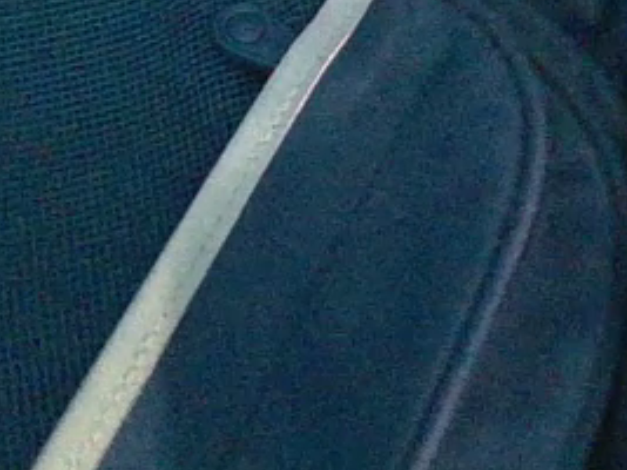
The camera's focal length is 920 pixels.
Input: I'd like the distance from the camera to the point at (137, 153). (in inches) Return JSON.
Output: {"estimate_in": 7.7}
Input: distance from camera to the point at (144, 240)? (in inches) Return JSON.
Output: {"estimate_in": 7.4}
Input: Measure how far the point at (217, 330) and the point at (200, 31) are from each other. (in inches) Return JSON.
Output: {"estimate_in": 2.7}
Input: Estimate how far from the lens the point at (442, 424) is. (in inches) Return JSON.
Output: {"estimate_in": 6.6}
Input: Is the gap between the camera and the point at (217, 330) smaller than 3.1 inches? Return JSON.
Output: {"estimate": false}
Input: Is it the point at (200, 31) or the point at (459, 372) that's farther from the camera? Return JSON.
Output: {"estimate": "point at (200, 31)"}
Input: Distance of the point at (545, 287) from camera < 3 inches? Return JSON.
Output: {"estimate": false}
